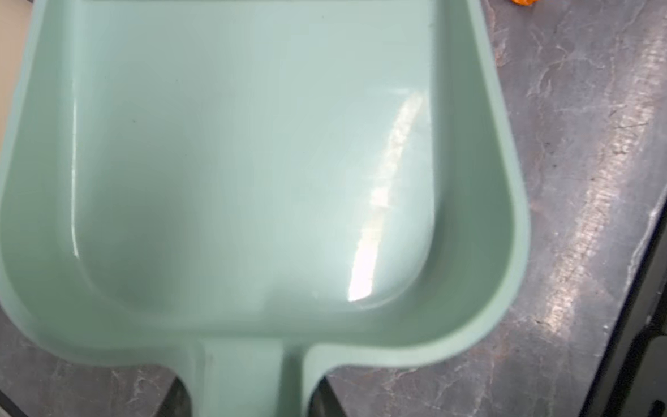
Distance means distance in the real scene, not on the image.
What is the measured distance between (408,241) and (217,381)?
6.9 centimetres

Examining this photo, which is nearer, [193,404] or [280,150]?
[193,404]

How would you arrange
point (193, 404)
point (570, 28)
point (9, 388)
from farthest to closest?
point (9, 388), point (570, 28), point (193, 404)

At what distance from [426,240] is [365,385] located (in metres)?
0.24

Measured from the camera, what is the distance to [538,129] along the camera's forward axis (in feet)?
1.03

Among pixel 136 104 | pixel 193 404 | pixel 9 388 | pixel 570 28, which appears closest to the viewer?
pixel 193 404

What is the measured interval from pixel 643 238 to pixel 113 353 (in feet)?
1.10

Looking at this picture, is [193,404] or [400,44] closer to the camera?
[193,404]

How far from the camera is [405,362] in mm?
91

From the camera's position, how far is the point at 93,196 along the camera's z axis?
0.11 meters

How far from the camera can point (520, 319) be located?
31.6 centimetres

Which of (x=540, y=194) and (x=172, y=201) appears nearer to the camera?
(x=172, y=201)

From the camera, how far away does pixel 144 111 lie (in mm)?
115

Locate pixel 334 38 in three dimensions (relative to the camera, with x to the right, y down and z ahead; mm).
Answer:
(-1, -52, 123)

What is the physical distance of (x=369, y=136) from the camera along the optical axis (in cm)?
12.5

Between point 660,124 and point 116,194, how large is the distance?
345 millimetres

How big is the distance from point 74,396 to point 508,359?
0.41 m

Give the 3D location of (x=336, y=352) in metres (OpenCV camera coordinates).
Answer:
(0.000, 0.029, 0.088)

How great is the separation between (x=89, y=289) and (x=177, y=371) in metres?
0.05

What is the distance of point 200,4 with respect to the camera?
118mm

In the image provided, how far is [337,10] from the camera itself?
12.3 cm

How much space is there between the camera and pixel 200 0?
0.12 m

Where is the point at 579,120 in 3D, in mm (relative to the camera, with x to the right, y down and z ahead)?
(169, -61, 310)
